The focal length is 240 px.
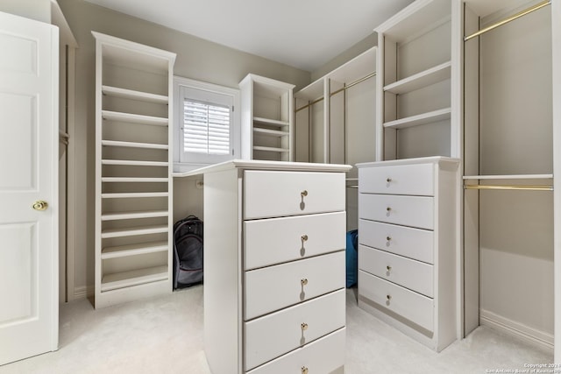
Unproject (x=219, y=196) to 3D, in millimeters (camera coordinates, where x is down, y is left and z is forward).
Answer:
(46, 288, 1146)

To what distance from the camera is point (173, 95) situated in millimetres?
2457

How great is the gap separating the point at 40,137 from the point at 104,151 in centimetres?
80

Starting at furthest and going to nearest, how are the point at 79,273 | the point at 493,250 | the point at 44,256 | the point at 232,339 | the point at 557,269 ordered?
the point at 79,273, the point at 493,250, the point at 44,256, the point at 557,269, the point at 232,339

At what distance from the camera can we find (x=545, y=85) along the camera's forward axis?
4.96 ft

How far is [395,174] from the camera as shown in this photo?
1.77 meters

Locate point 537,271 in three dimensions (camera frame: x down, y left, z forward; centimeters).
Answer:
(54, -164, 154)

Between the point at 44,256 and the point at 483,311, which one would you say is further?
the point at 483,311

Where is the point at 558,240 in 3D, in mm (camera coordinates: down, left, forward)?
(261, -1356, 1182)

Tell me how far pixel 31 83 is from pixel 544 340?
3.49m

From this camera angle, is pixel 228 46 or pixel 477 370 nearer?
pixel 477 370

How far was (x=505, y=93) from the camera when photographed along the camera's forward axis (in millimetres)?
1681

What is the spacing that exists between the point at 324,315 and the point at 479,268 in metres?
1.41

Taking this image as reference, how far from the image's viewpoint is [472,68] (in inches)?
67.1

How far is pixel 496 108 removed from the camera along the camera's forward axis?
5.64 ft

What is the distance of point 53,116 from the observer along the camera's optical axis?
4.90 ft

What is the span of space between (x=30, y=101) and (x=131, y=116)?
0.70 m

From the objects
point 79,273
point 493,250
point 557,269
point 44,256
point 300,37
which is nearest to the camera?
point 557,269

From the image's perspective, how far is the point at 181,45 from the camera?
264 cm

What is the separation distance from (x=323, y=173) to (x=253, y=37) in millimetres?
2318

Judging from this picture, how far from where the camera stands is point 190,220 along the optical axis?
8.41 ft

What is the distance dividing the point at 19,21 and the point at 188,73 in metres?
1.40

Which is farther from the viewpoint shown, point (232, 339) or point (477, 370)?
point (477, 370)
